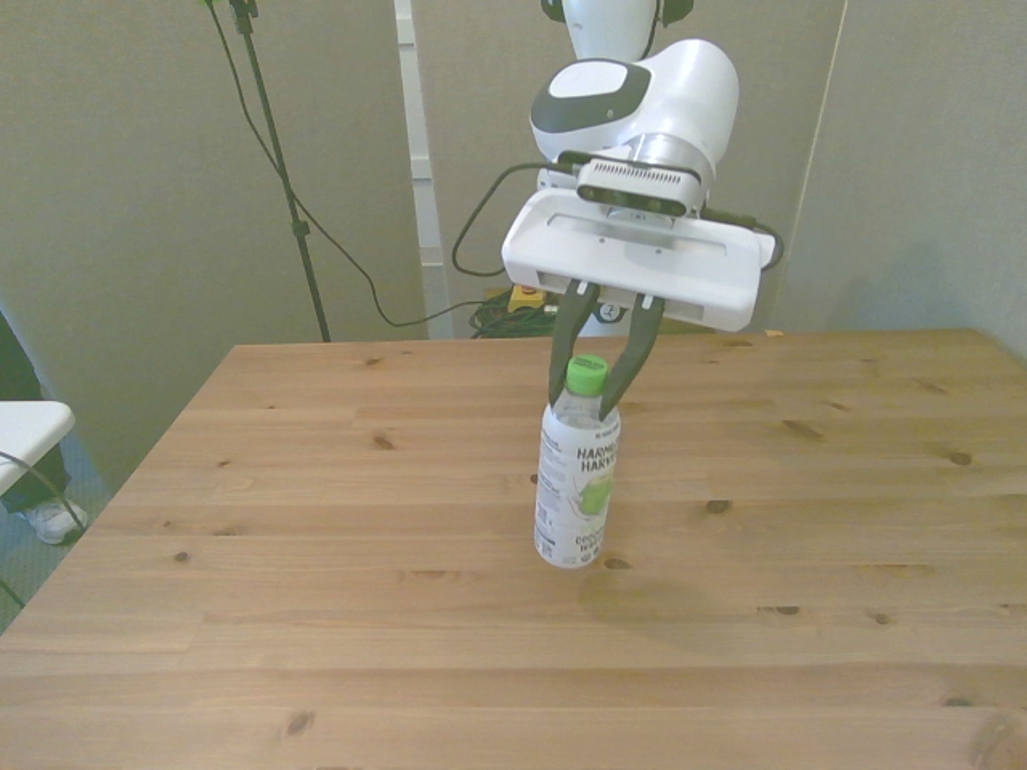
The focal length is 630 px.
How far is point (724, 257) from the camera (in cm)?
47.1
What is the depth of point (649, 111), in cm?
51.8
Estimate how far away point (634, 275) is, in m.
0.476
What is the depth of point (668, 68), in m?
0.533
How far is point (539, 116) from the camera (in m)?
0.552
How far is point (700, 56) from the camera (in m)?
0.528
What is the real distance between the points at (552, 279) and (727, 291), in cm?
14.0
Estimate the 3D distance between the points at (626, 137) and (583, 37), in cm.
23.4
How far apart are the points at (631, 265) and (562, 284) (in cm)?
6.4
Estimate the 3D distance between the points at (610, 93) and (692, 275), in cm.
17.6
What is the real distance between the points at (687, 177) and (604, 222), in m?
0.071
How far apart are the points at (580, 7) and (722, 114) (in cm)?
25.2
